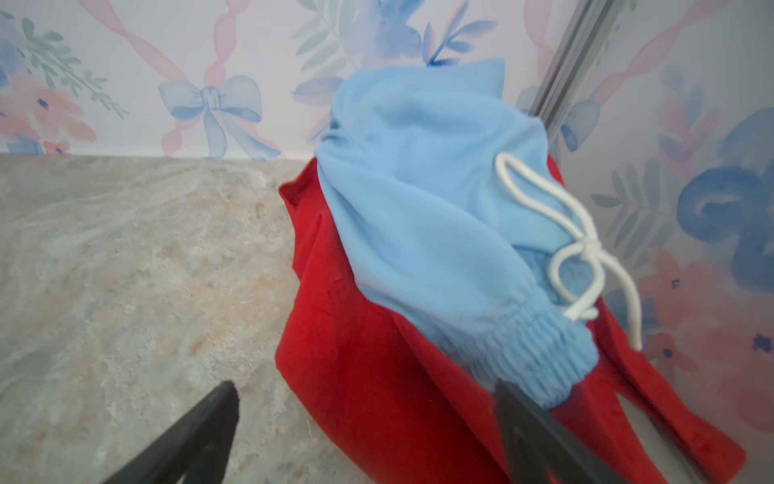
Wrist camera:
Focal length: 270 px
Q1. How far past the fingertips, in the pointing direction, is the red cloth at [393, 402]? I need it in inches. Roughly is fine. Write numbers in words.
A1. Two inches

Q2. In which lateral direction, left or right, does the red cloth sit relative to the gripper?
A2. Right

